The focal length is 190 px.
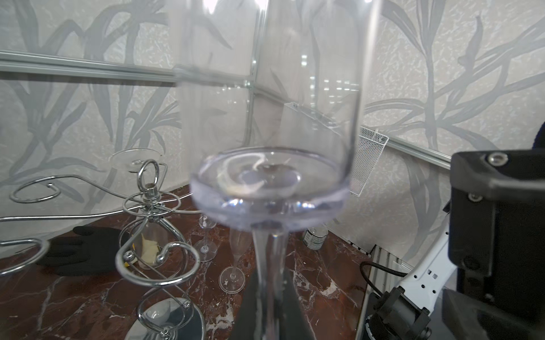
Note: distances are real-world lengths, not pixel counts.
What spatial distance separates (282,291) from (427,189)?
0.715 metres

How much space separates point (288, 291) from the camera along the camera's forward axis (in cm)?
7.5

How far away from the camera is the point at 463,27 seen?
0.474 meters

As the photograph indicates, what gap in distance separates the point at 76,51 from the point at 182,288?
1.822 ft

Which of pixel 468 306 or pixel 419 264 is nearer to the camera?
pixel 468 306

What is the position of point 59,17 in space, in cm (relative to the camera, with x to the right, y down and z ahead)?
(-42.5, -28.6, 38.3)

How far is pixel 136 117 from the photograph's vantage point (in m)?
0.571

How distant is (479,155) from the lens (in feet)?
0.420

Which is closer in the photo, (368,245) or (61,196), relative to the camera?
(61,196)

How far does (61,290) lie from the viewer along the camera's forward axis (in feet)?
1.313

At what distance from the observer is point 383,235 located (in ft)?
2.341

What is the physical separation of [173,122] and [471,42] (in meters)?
0.876

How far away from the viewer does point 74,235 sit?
489 millimetres

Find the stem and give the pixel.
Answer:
[267,258]

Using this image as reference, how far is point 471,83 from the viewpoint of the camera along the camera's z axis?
490 mm

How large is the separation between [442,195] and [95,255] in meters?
0.946

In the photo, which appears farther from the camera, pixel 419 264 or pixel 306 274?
pixel 306 274

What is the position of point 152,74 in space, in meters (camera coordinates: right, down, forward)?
(-0.329, -0.245, 0.529)
